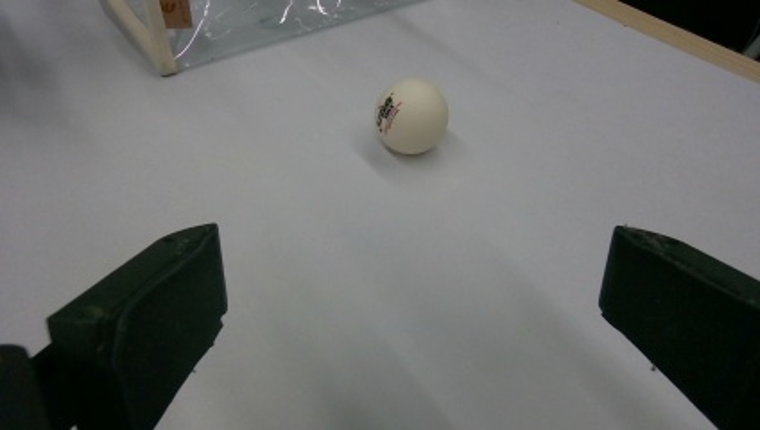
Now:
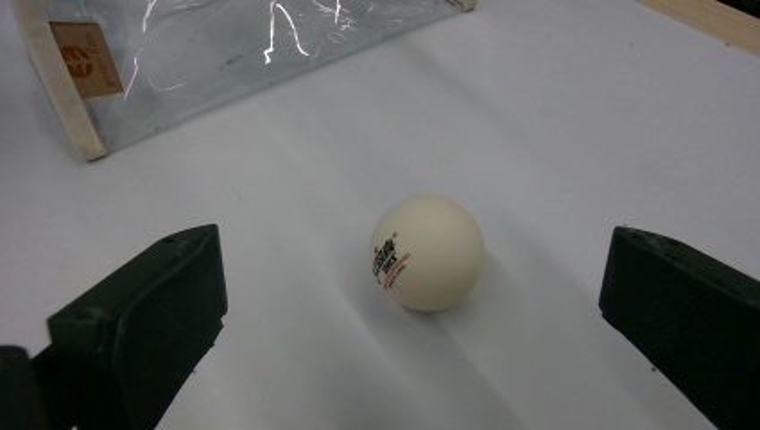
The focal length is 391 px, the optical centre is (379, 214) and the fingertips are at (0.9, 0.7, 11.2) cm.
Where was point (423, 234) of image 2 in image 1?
[410, 96]
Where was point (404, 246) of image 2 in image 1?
[398, 99]
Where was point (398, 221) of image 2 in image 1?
[394, 88]
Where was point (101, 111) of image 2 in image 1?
[176, 40]
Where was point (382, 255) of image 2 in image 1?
[384, 107]
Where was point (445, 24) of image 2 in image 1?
[424, 5]
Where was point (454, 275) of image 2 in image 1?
[429, 127]
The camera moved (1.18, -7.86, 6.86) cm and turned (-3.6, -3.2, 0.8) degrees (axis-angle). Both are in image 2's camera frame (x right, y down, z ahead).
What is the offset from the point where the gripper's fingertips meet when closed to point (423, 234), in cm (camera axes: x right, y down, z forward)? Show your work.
Same point in image 1: (410, 96)
Lens distortion: small
Without the rotation = (410, 96) rotated by (3.6, 3.2, -0.8) degrees = (431, 67)
Parallax in y = 67 - 234 = -167 px
Pixels from centre = 67 - 214 = -147 px
Depth = (focal length · move down - pixels from centre · move ahead) / parallax = (391 · (-7.86) - (-147) · 6.86) / (-167) = (-3073.26 - (-1008.42)) / (-167) = -2064.84 / (-167) = 12.4 cm
Right of the camera = (x - centre x) · depth / focal length = (423 - 379) · 12.4 / 391 = 1.4 cm
Down from the camera = (y - centre y) · depth / focal length = (234 - 214) · 12.4 / 391 = 0.6 cm
From the fingertips = (right, down, depth) - fingertips = (1.4, 0.6, 12.4) - (0.9, 0.7, 11.2) = (0.5, -0.1, 1.2) cm
Between the fingers? maybe
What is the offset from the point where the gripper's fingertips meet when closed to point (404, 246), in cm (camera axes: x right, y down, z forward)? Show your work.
Same point in image 1: (398, 99)
Lens distortion: small
Without the rotation = (398, 99) rotated by (3.6, 3.2, -0.8) degrees = (419, 71)
Parallax in y = 71 - 246 = -175 px
Pixels from centre = 71 - 214 = -143 px
Depth = (focal length · move down - pixels from centre · move ahead) / parallax = (391 · (-7.86) - (-143) · 6.86) / (-175) = (-3073.26 - (-980.98)) / (-175) = -2092.28 / (-175) = 12.0 cm
Right of the camera = (x - centre x) · depth / focal length = (404 - 379) · 12.0 / 391 = 0.8 cm
Down from the camera = (y - centre y) · depth / focal length = (246 - 214) · 12.0 / 391 = 1.0 cm
From the fingertips = (right, down, depth) - fingertips = (0.8, 1.0, 12.0) - (0.9, 0.7, 11.2) = (-0.1, 0.3, 0.8) cm
Between the fingers? maybe
